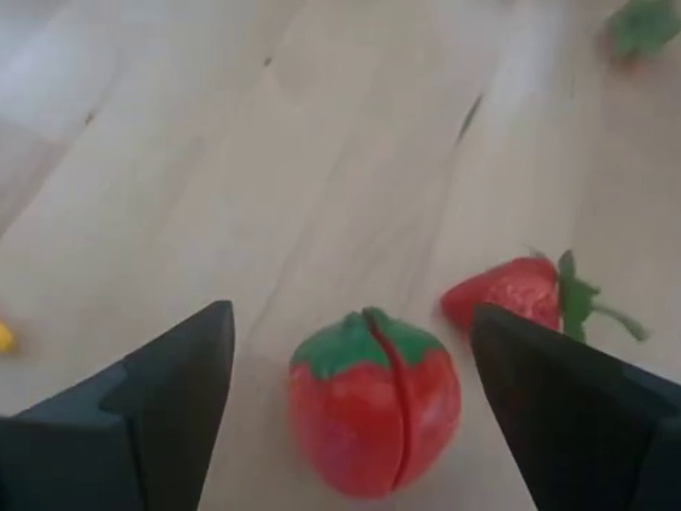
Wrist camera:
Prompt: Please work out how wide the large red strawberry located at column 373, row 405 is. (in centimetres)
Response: 5 cm

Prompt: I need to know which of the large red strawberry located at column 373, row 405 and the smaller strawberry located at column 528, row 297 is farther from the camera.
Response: the smaller strawberry

